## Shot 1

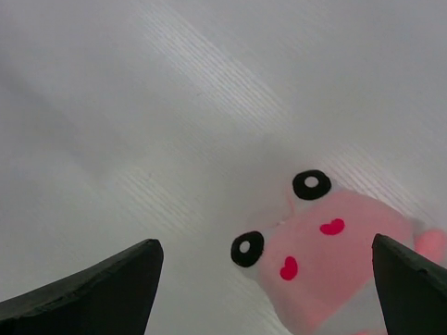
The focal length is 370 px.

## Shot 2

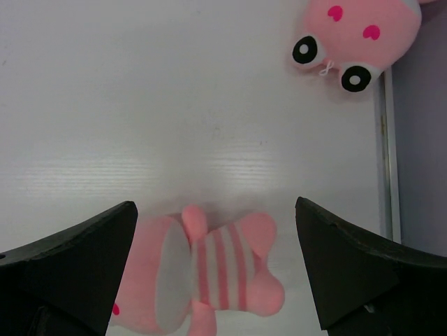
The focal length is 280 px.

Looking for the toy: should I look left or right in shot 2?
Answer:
right
